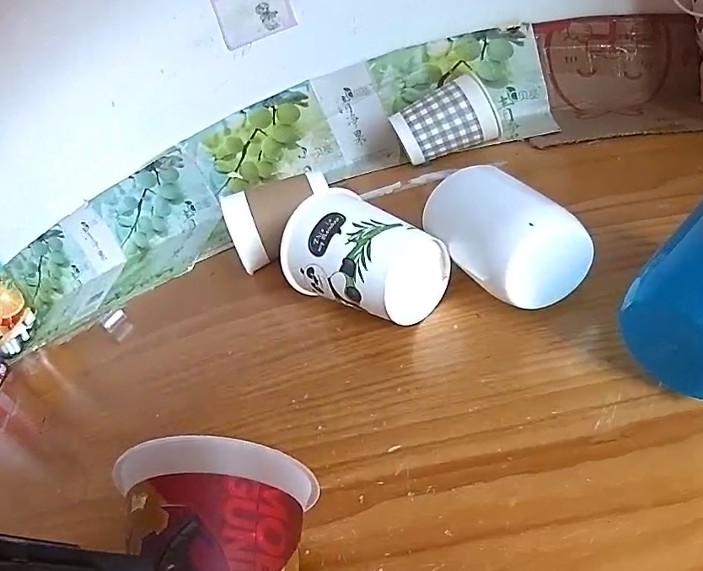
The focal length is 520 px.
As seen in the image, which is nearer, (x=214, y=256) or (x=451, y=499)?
(x=451, y=499)

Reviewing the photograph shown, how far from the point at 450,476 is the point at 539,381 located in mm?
64

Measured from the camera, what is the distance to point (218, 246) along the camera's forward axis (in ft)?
1.708

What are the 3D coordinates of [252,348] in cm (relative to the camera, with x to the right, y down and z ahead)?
(-6.8, 4.1, 35.3)

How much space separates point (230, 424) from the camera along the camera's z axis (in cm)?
30.2

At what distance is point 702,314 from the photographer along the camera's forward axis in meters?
0.167

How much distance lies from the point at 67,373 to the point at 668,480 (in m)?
0.527

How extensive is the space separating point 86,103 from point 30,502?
0.411 metres

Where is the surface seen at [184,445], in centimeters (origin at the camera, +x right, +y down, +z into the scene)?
(-6.2, 5.3, 17.5)

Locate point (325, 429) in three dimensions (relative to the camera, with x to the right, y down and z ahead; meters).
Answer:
(-0.014, 0.074, 0.266)

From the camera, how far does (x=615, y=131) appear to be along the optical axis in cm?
41.2

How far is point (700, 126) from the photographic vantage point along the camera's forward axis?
0.381 meters

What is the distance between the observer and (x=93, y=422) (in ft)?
1.256

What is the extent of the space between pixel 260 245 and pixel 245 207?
0.032m

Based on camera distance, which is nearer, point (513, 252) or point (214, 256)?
point (513, 252)

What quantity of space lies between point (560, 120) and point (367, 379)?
0.334 metres

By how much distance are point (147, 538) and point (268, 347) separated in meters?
0.193

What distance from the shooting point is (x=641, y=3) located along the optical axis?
39.4cm

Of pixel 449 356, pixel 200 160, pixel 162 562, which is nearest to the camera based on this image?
pixel 162 562

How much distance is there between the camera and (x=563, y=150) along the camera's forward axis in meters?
0.414

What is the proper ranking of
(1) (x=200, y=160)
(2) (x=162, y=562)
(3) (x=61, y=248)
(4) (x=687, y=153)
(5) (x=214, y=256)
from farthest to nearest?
(3) (x=61, y=248) > (1) (x=200, y=160) > (5) (x=214, y=256) > (4) (x=687, y=153) > (2) (x=162, y=562)

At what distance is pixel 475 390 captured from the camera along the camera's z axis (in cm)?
24.5

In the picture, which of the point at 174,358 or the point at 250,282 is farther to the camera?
the point at 250,282
